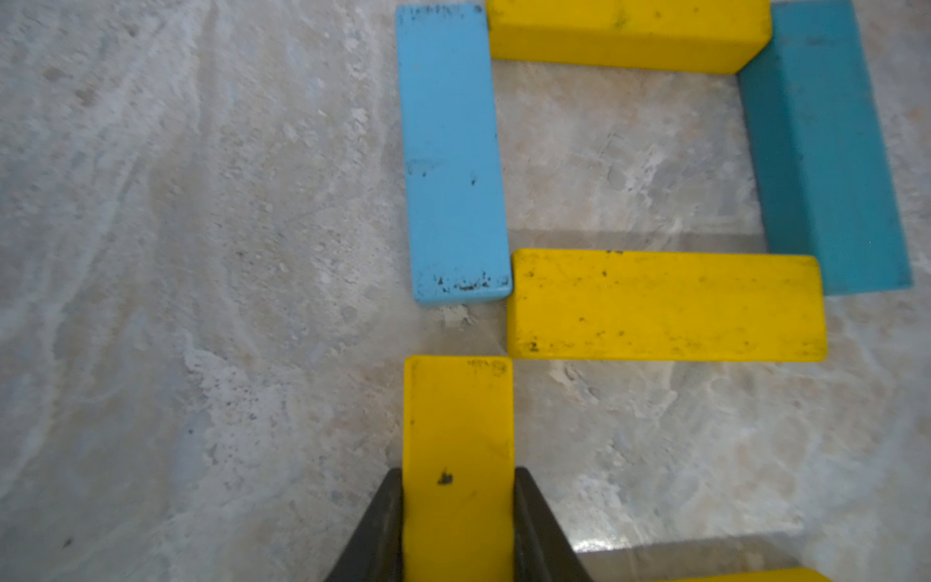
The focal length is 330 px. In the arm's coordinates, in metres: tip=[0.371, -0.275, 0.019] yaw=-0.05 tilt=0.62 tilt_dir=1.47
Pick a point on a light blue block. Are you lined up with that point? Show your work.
Light blue block: pixel (457, 225)
Where the gripper would land, going straight down: (459, 480)
Gap right in the image ≈ 0.000 m
Gap up in the image ≈ 0.068 m
Image right, in the arm's axes = (cos(yaw), sin(yaw)) = (cos(-0.05), sin(-0.05)) = (0.999, -0.050)
Image up, in the arm's axes = (-sin(yaw), cos(yaw)) = (0.050, 0.999)
Move = gap right × image right + gap up × image up = 0.000 × (0.999, -0.050) + 0.068 × (0.050, 0.999) = (0.003, 0.068) m
New position = tip + move = (0.371, -0.275) + (0.003, 0.068) = (0.374, -0.207) m
Distance to move = √(0.003² + 0.068²) = 0.068 m
Lined up (within 0.02 m)? 0.068 ≥ 0.02, so no
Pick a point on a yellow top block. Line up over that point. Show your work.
Yellow top block: pixel (674, 35)
Where the gripper would land, going straight down: (459, 480)
Gap right in the image ≈ 0.068 m
Gap up in the image ≈ 0.127 m
Image right, in the arm's axes = (cos(yaw), sin(yaw)) = (cos(-0.05), sin(-0.05)) = (0.999, -0.050)
Image up, in the arm's axes = (-sin(yaw), cos(yaw)) = (0.050, 0.999)
Move = gap right × image right + gap up × image up = 0.068 × (0.999, -0.050) + 0.127 × (0.050, 0.999) = (0.074, 0.123) m
New position = tip + move = (0.371, -0.275) + (0.074, 0.123) = (0.445, -0.152) m
Distance to move = √(0.074² + 0.123²) = 0.144 m
Lined up before the move (within 0.02 m)? 0.144 ≥ 0.02, so no
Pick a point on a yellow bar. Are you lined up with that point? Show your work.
Yellow bar: pixel (593, 304)
Where the gripper would land, going straight down: (459, 480)
Gap right in the image ≈ 0.038 m
Gap up in the image ≈ 0.047 m
Image right, in the arm's axes = (cos(yaw), sin(yaw)) = (cos(-0.05), sin(-0.05)) = (0.999, -0.050)
Image up, in the arm's axes = (-sin(yaw), cos(yaw)) = (0.050, 0.999)
Move = gap right × image right + gap up × image up = 0.038 × (0.999, -0.050) + 0.047 × (0.050, 0.999) = (0.040, 0.045) m
New position = tip + move = (0.371, -0.275) + (0.040, 0.045) = (0.411, -0.230) m
Distance to move = √(0.040² + 0.045²) = 0.060 m
Lined up (within 0.02 m)? 0.060 ≥ 0.02, so no
